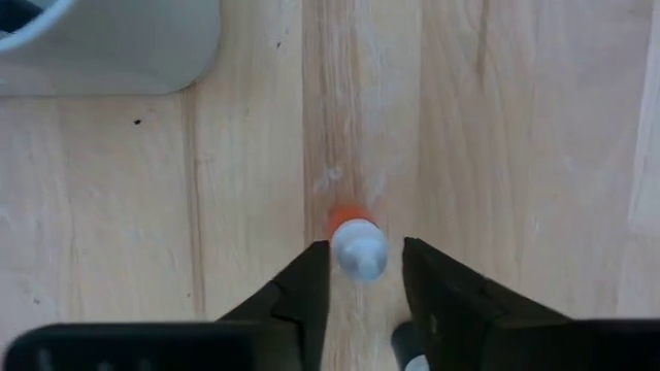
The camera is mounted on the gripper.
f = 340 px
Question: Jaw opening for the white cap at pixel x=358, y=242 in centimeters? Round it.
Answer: 2 centimetres wide.

